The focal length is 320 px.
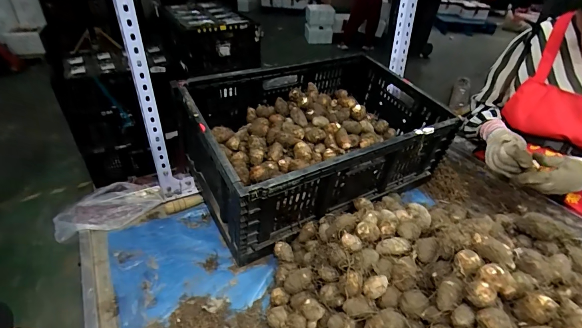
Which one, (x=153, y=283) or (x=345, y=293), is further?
(x=153, y=283)

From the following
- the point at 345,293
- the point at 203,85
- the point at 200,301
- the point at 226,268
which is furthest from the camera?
the point at 203,85

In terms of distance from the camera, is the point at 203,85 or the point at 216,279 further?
the point at 203,85

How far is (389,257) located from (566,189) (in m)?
0.47

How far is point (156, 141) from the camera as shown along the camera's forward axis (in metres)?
0.77

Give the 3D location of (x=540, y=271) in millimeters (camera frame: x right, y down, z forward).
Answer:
(369, 159, 472)

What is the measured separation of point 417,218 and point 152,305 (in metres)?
0.52

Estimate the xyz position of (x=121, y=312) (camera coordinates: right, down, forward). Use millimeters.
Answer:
(-301, 264, 567)

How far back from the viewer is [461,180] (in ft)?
2.90

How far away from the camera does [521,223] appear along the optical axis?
55.3 cm

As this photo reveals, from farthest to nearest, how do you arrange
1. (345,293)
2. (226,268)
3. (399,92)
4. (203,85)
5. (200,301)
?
(399,92), (203,85), (226,268), (200,301), (345,293)

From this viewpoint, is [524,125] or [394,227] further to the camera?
[524,125]

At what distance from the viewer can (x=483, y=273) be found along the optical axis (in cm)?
44.8

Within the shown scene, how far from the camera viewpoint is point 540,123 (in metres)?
0.80

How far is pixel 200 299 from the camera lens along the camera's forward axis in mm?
598

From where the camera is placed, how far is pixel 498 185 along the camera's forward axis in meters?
0.90

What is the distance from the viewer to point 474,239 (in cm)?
49.5

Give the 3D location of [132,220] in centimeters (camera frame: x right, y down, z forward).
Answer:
(-37.5, 13.3, 75.6)

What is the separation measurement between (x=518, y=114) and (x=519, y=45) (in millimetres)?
179

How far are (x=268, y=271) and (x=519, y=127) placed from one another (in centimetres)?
73.9

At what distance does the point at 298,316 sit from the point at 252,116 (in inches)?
21.87

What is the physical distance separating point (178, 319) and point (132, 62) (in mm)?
502

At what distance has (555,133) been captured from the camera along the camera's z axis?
779 millimetres
